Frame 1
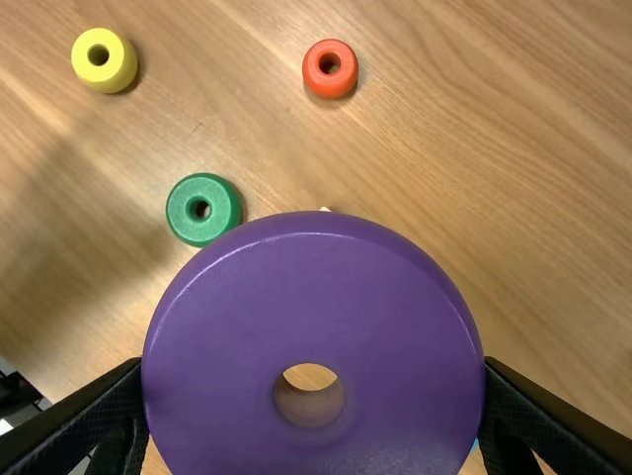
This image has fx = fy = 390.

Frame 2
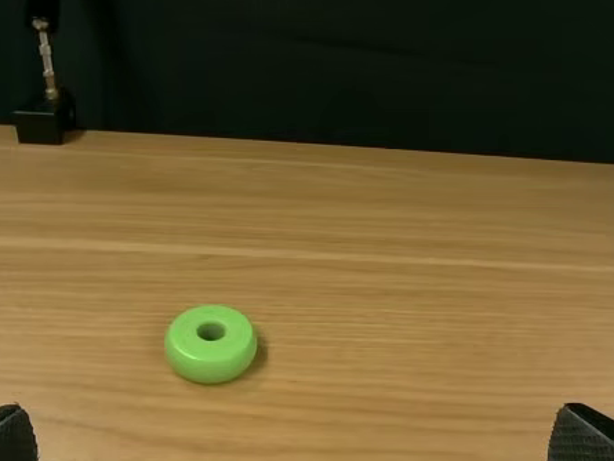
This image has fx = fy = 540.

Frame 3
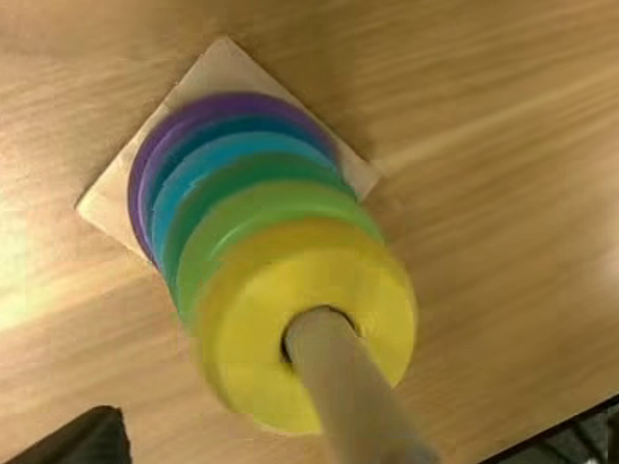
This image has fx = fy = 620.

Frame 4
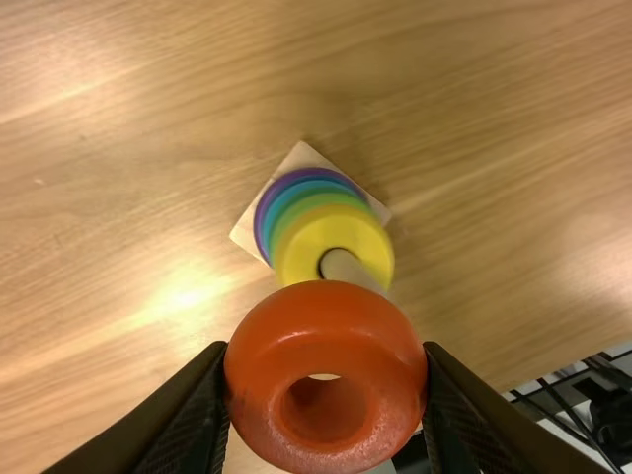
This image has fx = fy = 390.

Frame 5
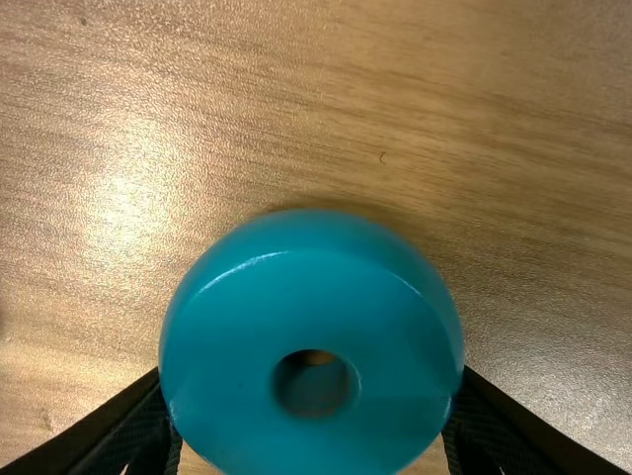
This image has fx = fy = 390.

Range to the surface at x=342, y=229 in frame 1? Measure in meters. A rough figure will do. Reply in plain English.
It's roughly 0.07 meters from the lens.

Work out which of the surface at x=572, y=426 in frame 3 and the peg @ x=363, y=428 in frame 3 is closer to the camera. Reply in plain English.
The peg @ x=363, y=428 in frame 3, it seems.

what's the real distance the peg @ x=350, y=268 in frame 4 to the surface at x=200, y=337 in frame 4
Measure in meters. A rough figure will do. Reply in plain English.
Straight line: 0.20 meters.

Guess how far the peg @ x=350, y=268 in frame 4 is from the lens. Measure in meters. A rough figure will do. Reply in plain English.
Somewhere near 0.13 meters.

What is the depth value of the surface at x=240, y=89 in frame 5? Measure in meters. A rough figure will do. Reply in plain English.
0.08 meters.

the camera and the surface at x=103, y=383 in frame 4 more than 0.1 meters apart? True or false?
True.

